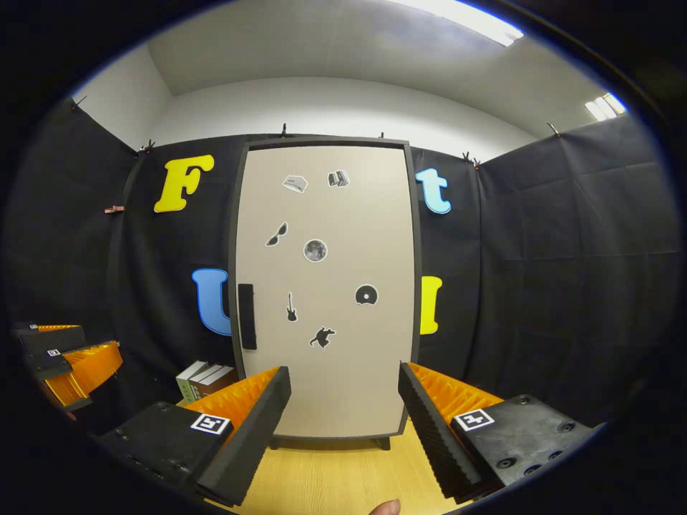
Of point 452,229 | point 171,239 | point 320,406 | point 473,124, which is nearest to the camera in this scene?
point 320,406

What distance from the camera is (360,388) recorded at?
41.1 cm

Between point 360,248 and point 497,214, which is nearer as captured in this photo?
point 360,248

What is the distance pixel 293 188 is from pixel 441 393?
446 mm

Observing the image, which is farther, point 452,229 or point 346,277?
point 452,229

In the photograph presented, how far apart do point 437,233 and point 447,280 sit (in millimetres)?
285

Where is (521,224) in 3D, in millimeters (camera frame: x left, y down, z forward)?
(-703, -151, 700)

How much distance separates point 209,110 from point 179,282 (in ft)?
3.69

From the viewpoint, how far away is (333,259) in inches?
17.09

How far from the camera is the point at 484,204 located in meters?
0.91

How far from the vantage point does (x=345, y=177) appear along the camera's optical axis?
0.45 metres

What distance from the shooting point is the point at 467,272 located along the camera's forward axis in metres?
1.01

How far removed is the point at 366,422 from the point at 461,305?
0.83 meters

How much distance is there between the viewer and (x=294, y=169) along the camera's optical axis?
0.44m

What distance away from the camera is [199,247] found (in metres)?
0.84

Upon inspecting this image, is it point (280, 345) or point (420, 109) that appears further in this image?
point (420, 109)

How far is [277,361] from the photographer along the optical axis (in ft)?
1.32

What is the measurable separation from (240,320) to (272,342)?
0.263 ft

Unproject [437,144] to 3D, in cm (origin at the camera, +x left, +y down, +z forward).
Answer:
(-63.9, -87.1, 129.2)

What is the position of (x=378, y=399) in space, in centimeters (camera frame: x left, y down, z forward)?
(-8.0, 35.4, 41.2)

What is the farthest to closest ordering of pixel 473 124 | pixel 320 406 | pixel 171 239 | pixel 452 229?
pixel 473 124 > pixel 452 229 > pixel 171 239 > pixel 320 406

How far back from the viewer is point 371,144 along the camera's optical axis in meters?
0.46

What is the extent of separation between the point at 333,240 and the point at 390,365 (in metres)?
0.31
